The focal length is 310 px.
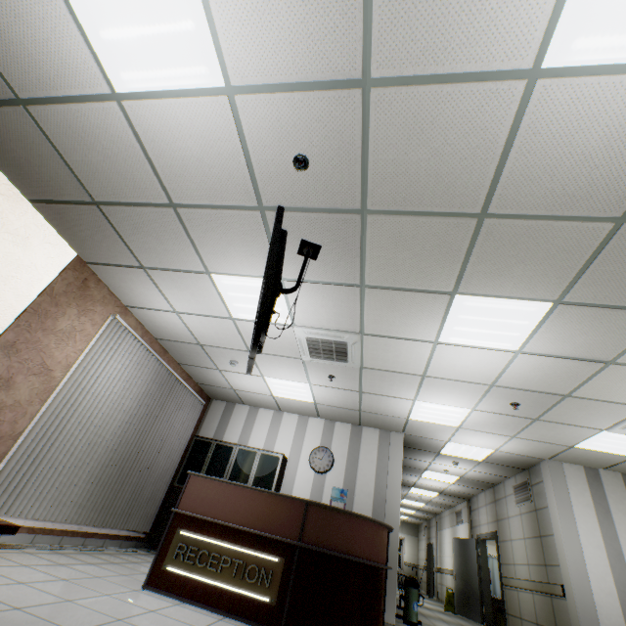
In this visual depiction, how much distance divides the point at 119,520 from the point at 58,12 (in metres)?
6.90

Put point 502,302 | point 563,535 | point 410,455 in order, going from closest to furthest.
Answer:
point 502,302 < point 563,535 < point 410,455

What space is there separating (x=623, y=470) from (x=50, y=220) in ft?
35.4

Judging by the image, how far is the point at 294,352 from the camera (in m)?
5.32

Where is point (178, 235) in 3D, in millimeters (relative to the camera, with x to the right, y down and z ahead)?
(-1569, -907, 3650)

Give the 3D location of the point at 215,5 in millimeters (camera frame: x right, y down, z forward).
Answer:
(-604, -1909, 1942)

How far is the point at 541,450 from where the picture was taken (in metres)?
6.39

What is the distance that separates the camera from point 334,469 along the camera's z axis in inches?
278

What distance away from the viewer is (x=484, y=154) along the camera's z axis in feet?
7.48

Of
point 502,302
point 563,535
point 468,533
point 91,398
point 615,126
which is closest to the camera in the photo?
point 615,126

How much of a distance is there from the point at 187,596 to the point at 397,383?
394cm

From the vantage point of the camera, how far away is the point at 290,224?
3.17 meters

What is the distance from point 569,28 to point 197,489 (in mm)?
5293

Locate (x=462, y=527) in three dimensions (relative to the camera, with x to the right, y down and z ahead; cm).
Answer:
(563, 811, 1182)

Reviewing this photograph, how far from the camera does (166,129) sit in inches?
104

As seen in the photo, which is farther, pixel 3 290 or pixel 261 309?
pixel 3 290

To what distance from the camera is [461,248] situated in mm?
2967

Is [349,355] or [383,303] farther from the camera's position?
[349,355]

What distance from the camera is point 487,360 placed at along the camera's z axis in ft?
14.1

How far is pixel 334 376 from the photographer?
225 inches

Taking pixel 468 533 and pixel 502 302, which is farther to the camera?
pixel 468 533

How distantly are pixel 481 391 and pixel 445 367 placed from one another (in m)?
0.92

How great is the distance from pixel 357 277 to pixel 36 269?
3991 mm
